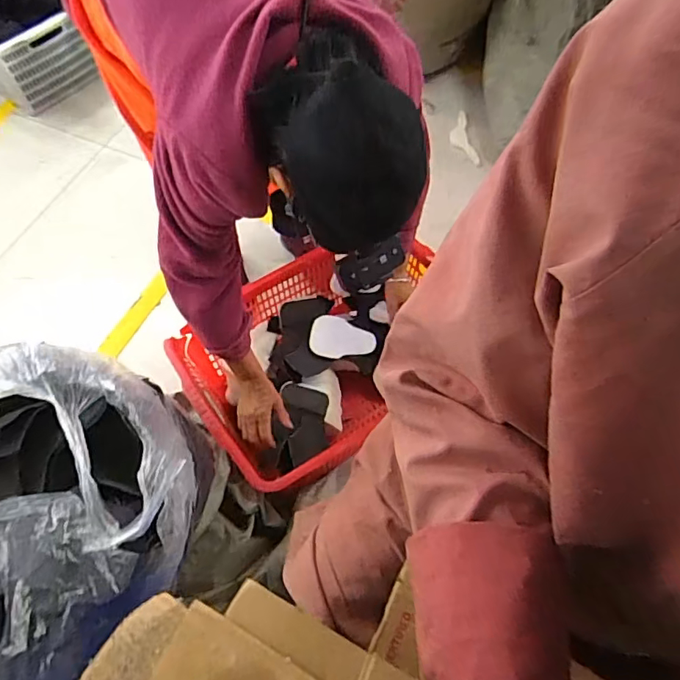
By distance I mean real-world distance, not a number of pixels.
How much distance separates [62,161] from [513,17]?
4.523 ft

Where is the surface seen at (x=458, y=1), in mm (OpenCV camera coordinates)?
(320, -912, 1382)

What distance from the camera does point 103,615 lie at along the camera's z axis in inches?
20.48

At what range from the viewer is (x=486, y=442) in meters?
0.329

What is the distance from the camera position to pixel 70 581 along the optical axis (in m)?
0.516

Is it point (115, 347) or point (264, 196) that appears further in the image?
point (115, 347)

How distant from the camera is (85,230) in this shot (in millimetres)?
1551

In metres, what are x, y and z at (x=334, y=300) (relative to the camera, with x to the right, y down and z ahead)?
(-0.013, -0.092, 1.196)

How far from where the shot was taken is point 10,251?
4.782 ft

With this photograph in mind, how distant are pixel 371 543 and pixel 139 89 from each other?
759 millimetres

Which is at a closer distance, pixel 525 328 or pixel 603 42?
pixel 603 42

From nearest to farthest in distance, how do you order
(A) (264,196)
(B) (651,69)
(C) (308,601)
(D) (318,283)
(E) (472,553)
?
(B) (651,69) → (E) (472,553) → (C) (308,601) → (A) (264,196) → (D) (318,283)

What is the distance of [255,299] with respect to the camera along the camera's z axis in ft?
3.637

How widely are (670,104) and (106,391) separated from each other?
624mm

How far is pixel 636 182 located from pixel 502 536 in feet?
0.703

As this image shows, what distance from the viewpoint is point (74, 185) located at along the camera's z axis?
151.4 centimetres

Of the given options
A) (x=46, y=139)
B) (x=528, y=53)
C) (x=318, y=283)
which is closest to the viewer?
(x=318, y=283)

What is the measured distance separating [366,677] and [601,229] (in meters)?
0.387

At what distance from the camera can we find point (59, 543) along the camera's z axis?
52.8cm

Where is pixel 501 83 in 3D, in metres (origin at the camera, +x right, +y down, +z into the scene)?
(0.480, -0.765, 1.528)

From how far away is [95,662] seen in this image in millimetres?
423

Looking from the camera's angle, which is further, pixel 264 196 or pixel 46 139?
pixel 46 139

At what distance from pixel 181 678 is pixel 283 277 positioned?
31.43 inches
